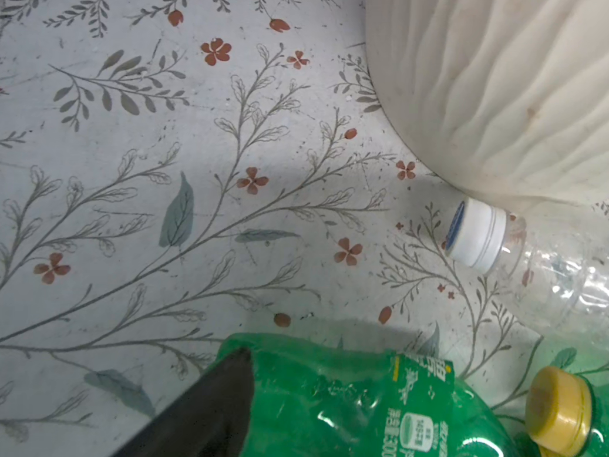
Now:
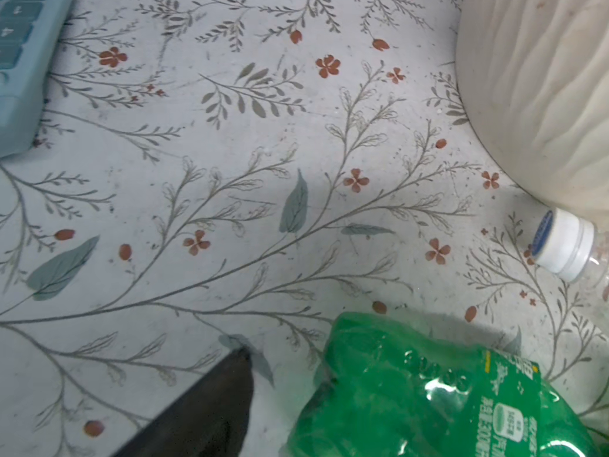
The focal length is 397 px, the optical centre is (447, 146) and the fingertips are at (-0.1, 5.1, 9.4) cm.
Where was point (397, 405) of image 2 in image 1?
[290, 434]
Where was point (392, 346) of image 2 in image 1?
[285, 369]
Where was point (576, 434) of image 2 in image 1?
[491, 429]
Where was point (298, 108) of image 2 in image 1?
[179, 101]
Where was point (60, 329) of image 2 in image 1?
out of view
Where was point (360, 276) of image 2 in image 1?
[260, 288]
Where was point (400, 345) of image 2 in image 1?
[295, 366]
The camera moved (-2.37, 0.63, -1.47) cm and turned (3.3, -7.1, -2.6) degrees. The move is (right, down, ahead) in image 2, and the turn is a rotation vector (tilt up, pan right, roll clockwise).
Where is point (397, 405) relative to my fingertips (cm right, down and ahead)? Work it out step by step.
Same point in image 1: (290, 434)
Lens distortion: small
Without the rotation = (290, 434) rotated by (-3.3, 7.1, 2.6) degrees = (326, 450)
Shift in x = 326 − 397 = -71 px
Pixels from centre = 326 − 447 = -121 px
Depth = (focal length × move right − pixels from centre × move ahead) / shift = (397 × (-2.37) − (-121) × (-1.47)) / (-71) = (-940.89 − 177.87) / (-71) = -1118.76 / (-71) = 15.8 cm
Right of the camera ≈ -2.0 cm
Down from the camera ≈ 9.6 cm
Offset = (right, down, depth) − fingertips = (-2.0, 9.6, 15.8) − (-0.1, 5.1, 9.4) = (-1.9, 4.5, 6.4) cm
Between the fingers? no
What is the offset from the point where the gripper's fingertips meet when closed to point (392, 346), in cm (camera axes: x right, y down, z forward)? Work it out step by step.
Same point in image 1: (285, 369)
Lens distortion: small
Without the rotation = (285, 369) rotated by (-3.3, 7.1, 2.6) degrees = (325, 383)
Shift in x = 325 − 392 = -67 px
Pixels from centre = 325 − 447 = -122 px
Depth = (focal length × move right − pixels from centre × move ahead) / shift = (397 × (-2.37) − (-122) × (-1.47)) / (-67) = (-940.89 − 179.34) / (-67) = -1120.23 / (-67) = 16.7 cm
Right of the camera ≈ -2.3 cm
Down from the camera ≈ 7.9 cm
Offset = (right, down, depth) − fingertips = (-2.3, 7.9, 16.7) − (-0.1, 5.1, 9.4) = (-2.2, 2.8, 7.3) cm
Between the fingers? no
